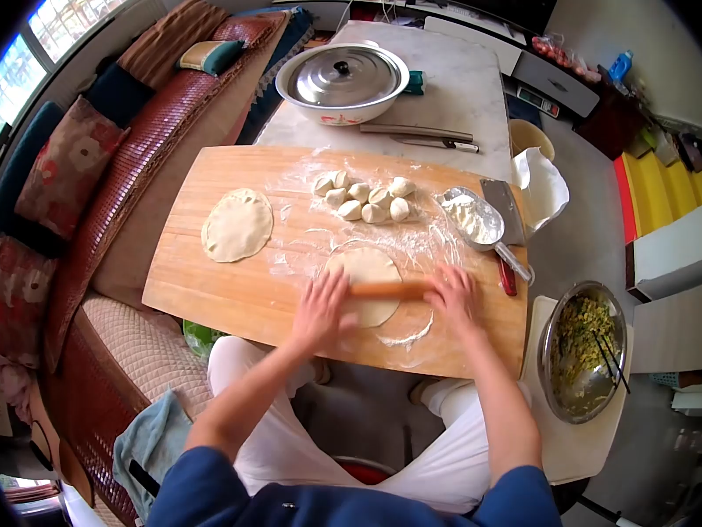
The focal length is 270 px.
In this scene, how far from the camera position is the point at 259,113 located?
113.2cm

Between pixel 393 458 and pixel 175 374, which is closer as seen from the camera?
pixel 175 374

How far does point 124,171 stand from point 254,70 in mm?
742

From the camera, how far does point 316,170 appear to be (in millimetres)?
645

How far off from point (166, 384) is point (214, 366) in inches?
10.72

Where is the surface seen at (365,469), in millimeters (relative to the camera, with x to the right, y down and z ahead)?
(28, 430, 444)

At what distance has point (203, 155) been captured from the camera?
0.69 meters

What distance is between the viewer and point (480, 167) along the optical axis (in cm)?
64.6

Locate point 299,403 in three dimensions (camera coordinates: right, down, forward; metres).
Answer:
(-0.195, 0.524, 0.912)

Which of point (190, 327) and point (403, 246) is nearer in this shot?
point (403, 246)

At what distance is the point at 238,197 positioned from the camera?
2.017 feet

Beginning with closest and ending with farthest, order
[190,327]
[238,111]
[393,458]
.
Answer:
[190,327], [393,458], [238,111]

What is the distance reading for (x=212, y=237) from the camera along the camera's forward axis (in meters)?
0.58

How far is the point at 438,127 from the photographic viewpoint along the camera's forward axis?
70.2 centimetres

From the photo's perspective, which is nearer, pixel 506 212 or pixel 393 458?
pixel 506 212

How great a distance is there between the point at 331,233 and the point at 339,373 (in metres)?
0.57

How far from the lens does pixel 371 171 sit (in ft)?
2.11

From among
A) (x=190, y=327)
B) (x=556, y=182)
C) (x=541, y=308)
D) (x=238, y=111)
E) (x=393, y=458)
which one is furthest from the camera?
(x=238, y=111)

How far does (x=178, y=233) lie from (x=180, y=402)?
0.44 m

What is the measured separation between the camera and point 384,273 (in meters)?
0.55

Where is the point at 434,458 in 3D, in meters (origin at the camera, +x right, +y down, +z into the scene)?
(0.165, 0.386, 0.415)

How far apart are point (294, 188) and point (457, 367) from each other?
544mm

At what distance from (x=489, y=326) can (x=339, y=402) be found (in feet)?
2.11
